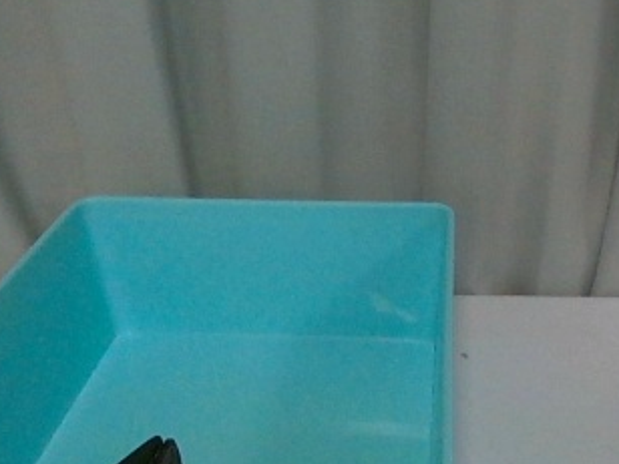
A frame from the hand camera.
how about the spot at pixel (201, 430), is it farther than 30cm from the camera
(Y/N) Y
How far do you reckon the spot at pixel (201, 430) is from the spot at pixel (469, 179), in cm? 24.0
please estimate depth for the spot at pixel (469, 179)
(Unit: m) 0.546
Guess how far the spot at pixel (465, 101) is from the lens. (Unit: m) 0.514
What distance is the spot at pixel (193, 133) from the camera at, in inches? 22.1
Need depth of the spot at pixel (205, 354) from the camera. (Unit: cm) 54.6
